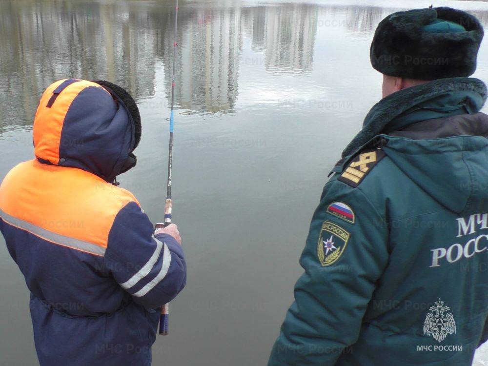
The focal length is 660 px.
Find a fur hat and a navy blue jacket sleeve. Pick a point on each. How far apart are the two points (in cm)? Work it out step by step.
Fur hat: pixel (426, 44), depth ~ 158.6 cm
Navy blue jacket sleeve: pixel (145, 258), depth ~ 181.2 cm
Offset in the image plane ~ 88.9 cm
Depth offset = 181.2 - 158.6 = 22.6 cm
Straight-line distance = sqrt(offset in the image plane**2 + depth offset**2) = sqrt(88.9**2 + 22.6**2) = 91.7 cm
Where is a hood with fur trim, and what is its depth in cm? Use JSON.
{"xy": [85, 128], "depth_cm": 178.8}
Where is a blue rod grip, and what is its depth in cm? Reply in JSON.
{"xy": [164, 320], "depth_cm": 217.5}
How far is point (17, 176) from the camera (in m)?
1.86
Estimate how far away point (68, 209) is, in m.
1.77
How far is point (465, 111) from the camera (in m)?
1.65
